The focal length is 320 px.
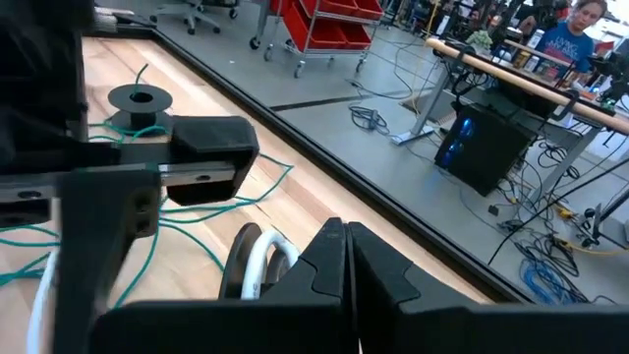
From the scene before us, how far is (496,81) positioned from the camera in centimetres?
214.0

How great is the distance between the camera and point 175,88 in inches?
19.50

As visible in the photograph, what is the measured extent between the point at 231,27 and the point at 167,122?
152.20 inches

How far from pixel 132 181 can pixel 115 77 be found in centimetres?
45.7

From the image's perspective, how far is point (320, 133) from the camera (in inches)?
88.42

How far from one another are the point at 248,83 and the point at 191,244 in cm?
247.3

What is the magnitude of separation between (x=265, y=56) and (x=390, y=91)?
4.660ft

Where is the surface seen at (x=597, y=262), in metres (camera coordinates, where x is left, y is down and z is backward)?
(-1.731, 0.512, -1.934)

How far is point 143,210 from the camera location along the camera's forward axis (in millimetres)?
121

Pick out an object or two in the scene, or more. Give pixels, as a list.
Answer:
- cord (263, 258)

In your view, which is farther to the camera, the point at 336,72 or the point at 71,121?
the point at 336,72

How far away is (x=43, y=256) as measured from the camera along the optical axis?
0.226 meters

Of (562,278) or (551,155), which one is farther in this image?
(551,155)

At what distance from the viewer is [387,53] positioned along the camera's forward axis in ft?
15.944

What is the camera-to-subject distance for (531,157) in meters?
2.257

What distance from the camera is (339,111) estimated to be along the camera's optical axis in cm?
265.8

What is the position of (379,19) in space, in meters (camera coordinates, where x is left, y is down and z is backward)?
(-0.687, -1.714, -3.389)

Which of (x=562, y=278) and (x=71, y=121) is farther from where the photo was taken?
(x=562, y=278)
